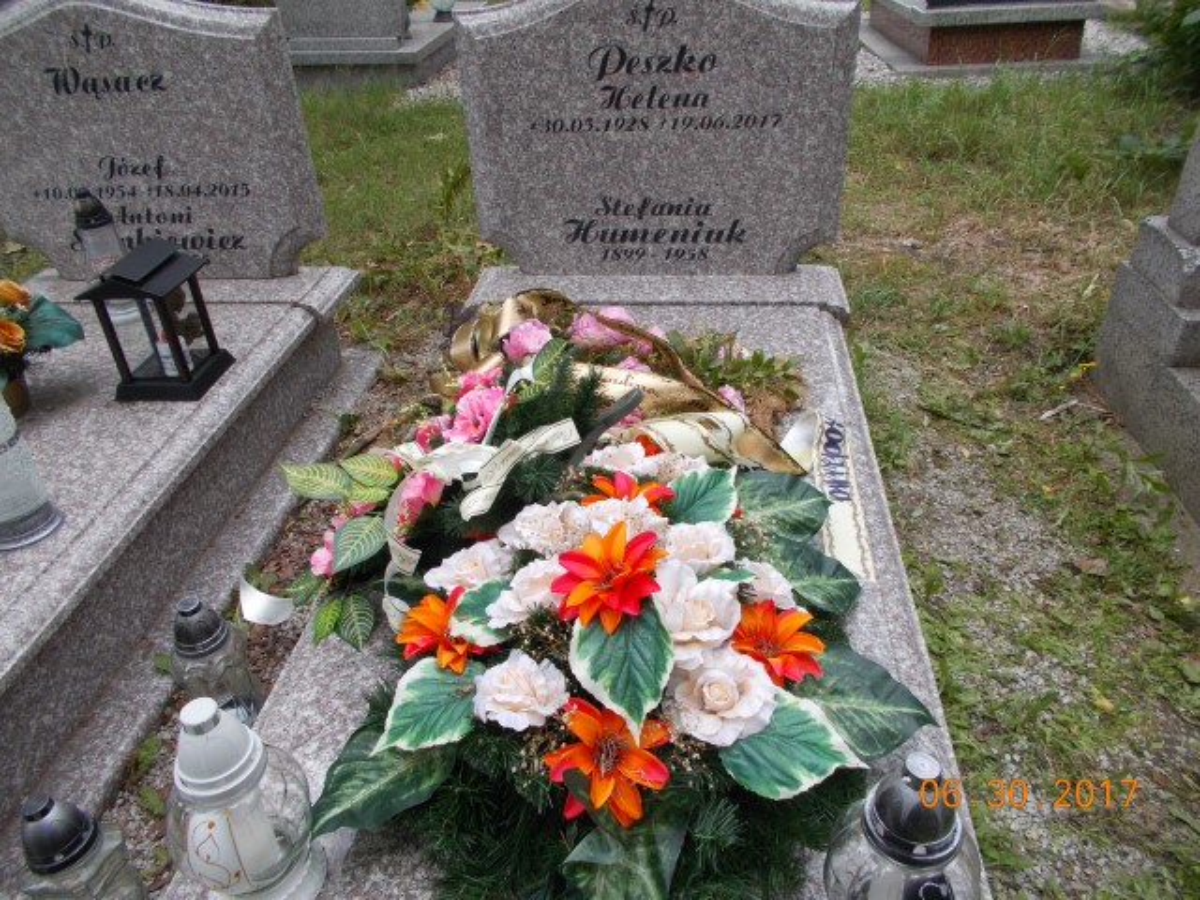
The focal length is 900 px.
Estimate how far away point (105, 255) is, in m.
2.305
